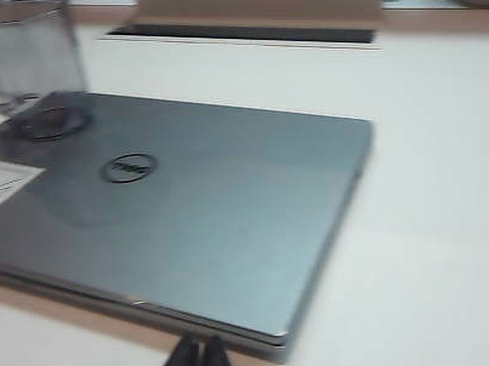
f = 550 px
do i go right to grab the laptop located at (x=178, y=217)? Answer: No
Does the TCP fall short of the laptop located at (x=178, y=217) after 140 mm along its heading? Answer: Yes
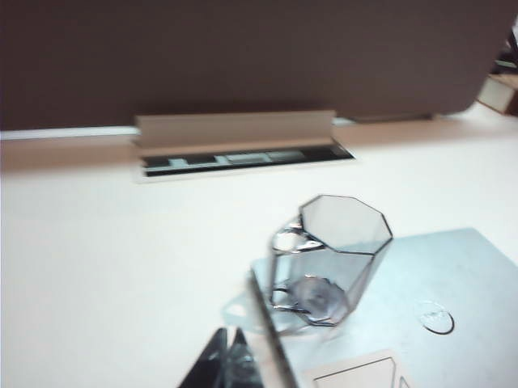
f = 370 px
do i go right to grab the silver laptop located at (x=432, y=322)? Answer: Yes
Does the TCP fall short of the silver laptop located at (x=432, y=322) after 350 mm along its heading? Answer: No
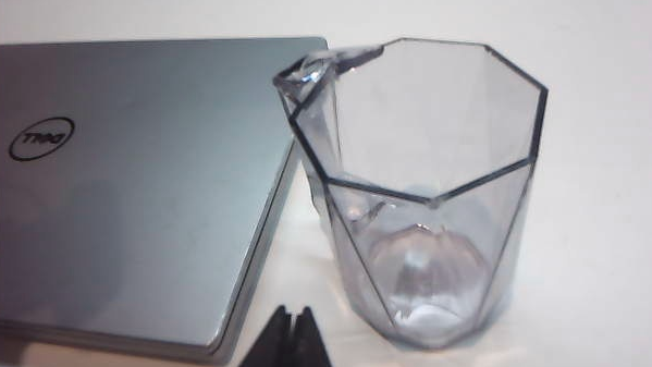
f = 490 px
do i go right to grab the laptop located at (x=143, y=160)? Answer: No
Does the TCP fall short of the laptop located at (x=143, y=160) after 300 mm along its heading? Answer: No
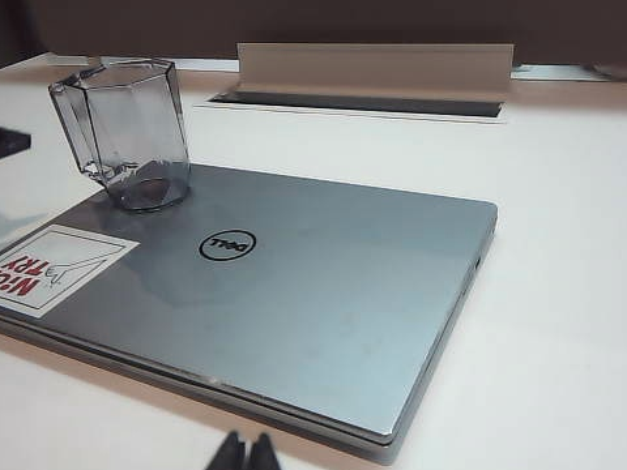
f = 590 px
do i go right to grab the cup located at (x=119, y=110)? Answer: No
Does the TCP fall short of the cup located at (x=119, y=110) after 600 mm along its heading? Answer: No
